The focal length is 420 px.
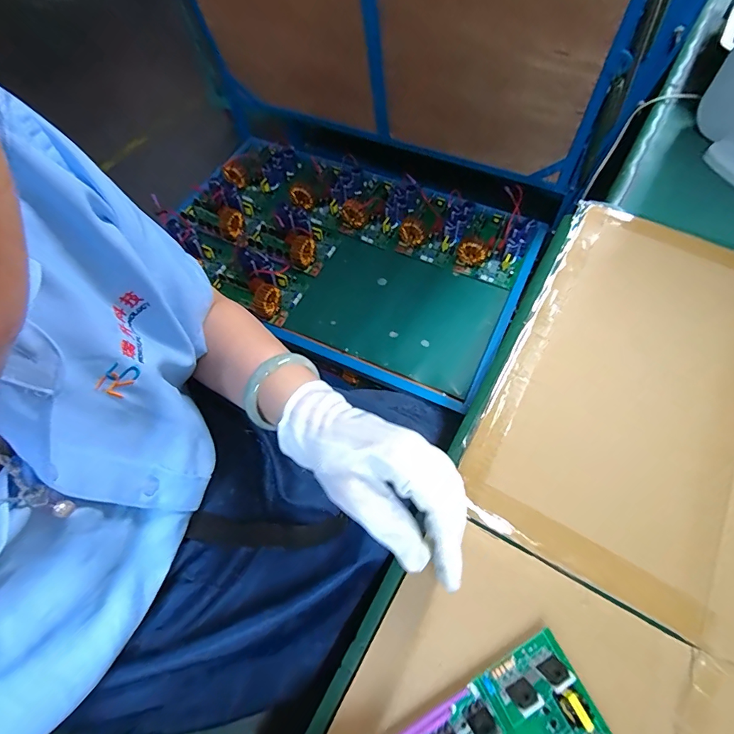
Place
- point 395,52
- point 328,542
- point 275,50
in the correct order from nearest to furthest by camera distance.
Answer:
point 328,542
point 395,52
point 275,50

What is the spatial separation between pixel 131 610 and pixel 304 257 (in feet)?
2.480

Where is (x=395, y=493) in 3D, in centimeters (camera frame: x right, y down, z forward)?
(1.9, 8.6, 28.1)

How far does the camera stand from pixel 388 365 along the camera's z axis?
0.838 meters

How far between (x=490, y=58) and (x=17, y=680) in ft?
3.022

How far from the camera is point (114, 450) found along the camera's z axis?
271 mm

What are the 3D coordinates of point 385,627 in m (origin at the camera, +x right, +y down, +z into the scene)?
(0.014, 0.192, 0.304)

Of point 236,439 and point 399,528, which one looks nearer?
point 399,528

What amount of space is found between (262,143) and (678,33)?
910 millimetres

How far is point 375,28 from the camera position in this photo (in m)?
0.766

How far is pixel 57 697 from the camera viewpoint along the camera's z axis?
9.74 inches

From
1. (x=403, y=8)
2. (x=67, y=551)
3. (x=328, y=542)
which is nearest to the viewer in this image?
(x=67, y=551)

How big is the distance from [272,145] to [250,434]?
0.971 metres

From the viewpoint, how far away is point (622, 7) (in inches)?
22.99

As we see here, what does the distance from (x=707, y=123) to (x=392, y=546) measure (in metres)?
0.685

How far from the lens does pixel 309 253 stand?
37.06 inches

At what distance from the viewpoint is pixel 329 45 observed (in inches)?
32.56

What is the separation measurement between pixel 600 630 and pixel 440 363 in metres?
0.563

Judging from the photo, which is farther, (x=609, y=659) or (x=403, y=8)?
(x=403, y=8)

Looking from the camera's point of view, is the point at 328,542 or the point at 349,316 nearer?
the point at 328,542

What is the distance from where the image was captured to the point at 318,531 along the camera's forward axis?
427mm

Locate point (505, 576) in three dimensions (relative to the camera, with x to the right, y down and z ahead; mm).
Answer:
(105, 159, 312)

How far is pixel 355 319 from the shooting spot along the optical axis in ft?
2.955
